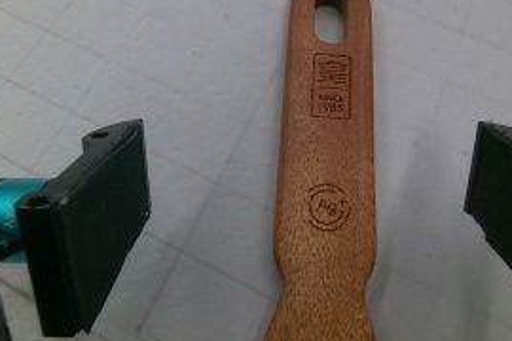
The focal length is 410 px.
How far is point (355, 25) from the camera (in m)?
0.125
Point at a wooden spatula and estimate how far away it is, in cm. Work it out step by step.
Position in the image: (325, 201)
Edges: (281, 159), (372, 159)
Span in pixels = 372 - 281 = 91 px
Physical span ≈ 2.4 cm
Depth = focal length · physical span / span in pixels = 410 · 2.4 / 91 = 10.8 cm
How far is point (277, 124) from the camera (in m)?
0.119
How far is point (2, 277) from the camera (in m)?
0.092
